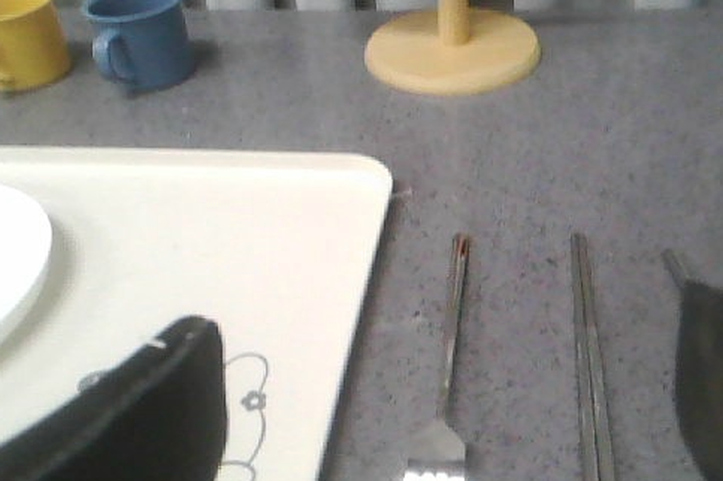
Q1. What is the forward (approach-axis) distance from the jaw tips to the round white plate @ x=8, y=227?
A) 1389 millimeters
B) 641 millimeters
C) 295 millimeters
D) 136 millimeters
A1. C)

Q2. Right or left: which way to slide the gripper toward the round white plate?
A) left
B) right
A2. A)

